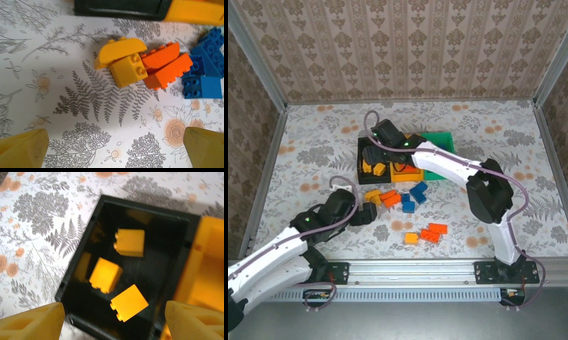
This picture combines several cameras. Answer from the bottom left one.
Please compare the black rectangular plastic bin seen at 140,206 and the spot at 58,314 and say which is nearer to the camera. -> The spot at 58,314.
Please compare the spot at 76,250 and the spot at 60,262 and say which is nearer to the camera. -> The spot at 76,250.
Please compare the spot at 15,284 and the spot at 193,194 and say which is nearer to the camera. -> The spot at 193,194.
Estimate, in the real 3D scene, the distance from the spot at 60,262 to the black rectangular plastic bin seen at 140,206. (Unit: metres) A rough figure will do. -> 0.18 metres.
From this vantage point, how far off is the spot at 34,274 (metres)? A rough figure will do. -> 0.27 metres.
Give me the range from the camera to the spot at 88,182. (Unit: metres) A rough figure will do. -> 0.29 metres.
